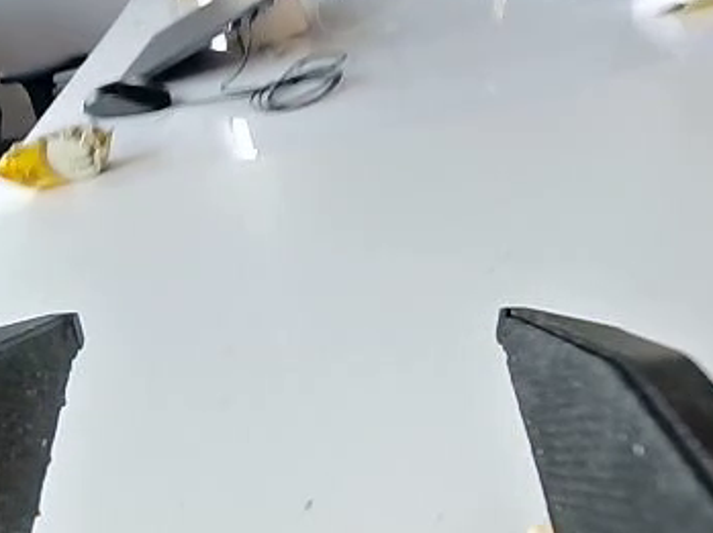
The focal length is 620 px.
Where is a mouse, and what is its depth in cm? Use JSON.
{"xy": [119, 99], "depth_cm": 68.7}
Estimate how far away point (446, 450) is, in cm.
23.7
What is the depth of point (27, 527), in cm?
8.2
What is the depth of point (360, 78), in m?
0.654
